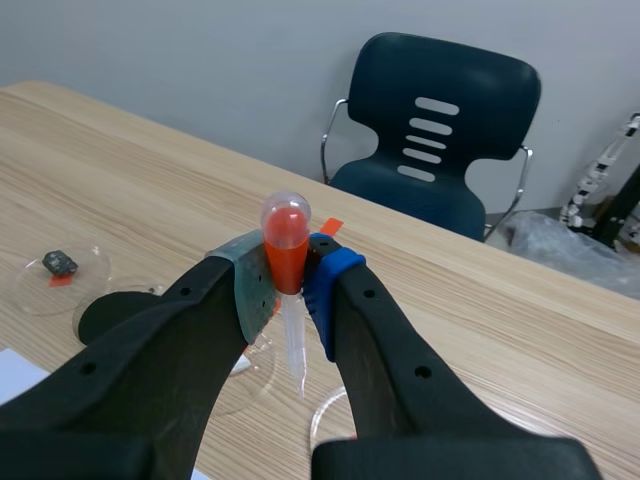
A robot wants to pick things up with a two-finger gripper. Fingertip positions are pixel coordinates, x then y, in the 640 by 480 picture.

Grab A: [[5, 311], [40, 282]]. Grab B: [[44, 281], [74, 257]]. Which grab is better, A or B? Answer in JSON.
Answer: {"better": "B", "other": "misses"}

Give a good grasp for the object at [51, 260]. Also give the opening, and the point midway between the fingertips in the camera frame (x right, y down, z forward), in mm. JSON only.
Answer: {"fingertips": [[46, 283], [76, 256]], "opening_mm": 41, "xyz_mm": [-276, 33, 404]}

